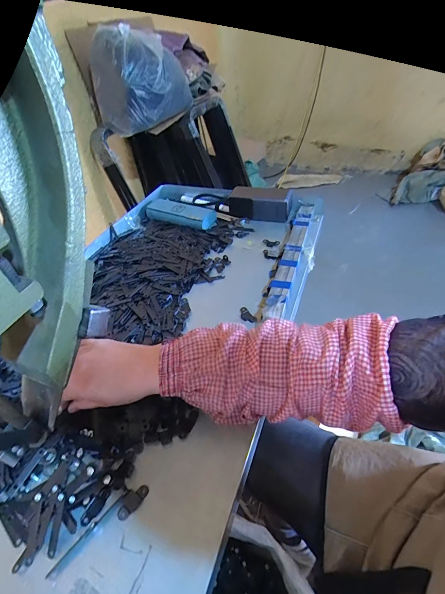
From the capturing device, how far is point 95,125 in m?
1.326

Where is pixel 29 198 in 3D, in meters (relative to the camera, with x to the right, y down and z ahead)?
(-0.125, -0.064, 0.198)

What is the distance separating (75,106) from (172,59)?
17.38 inches

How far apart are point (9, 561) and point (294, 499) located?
38.3cm

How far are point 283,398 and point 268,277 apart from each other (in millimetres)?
250

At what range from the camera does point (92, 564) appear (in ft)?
0.903

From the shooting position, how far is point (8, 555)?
0.286m

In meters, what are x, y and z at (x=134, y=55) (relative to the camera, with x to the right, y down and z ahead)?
(-0.312, -0.855, 1.085)

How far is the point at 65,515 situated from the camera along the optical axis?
0.295m

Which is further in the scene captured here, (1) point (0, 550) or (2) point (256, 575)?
(2) point (256, 575)

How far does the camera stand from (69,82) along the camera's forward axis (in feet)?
4.017

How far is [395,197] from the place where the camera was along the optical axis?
2.141m

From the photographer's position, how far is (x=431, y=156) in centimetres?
222.1

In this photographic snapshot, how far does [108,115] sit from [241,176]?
0.835m

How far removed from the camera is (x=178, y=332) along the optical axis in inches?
17.96

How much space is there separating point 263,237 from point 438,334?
1.282ft

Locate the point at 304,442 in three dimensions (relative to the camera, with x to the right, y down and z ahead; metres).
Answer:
(0.130, 0.230, 0.486)

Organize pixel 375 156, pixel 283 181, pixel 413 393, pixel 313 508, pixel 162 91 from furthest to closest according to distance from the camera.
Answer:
pixel 375 156 > pixel 283 181 > pixel 162 91 > pixel 313 508 > pixel 413 393

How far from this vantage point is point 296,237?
1.880 feet

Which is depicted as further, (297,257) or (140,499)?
(297,257)

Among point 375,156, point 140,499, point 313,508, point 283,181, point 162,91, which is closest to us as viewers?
point 140,499

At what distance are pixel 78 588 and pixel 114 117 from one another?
1.367 metres

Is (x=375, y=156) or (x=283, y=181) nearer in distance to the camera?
(x=283, y=181)
